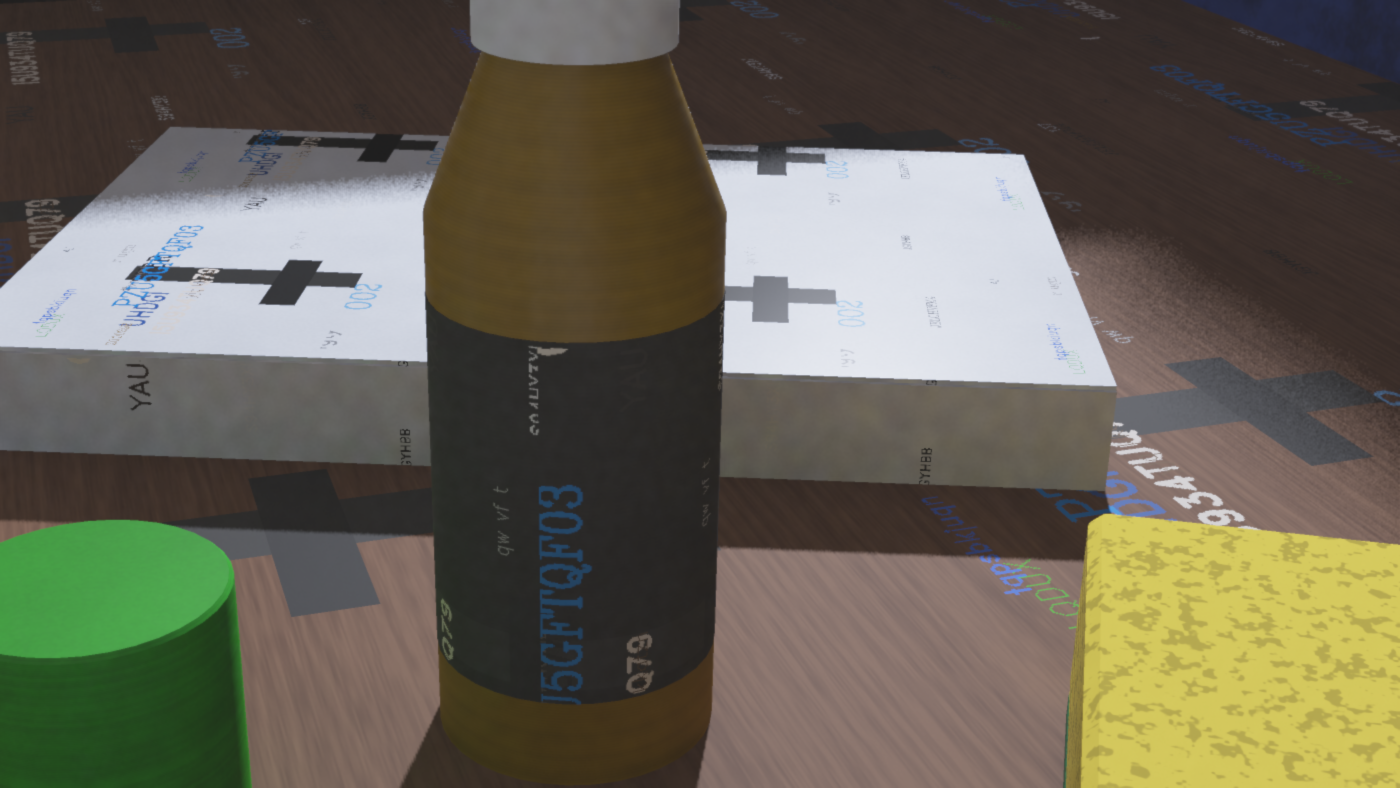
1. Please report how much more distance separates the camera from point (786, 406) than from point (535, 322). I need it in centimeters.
Point (786, 406) is farther by 12.6 cm.
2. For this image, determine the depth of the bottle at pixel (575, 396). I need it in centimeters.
It's roughly 27.8 cm from the lens.
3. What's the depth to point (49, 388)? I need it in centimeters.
Depth: 40.5 cm.
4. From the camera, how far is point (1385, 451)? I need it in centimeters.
I'd say 42.7 cm.
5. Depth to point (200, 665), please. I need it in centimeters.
Close to 26.1 cm.
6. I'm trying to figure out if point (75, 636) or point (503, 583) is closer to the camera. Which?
Point (75, 636) is closer to the camera.
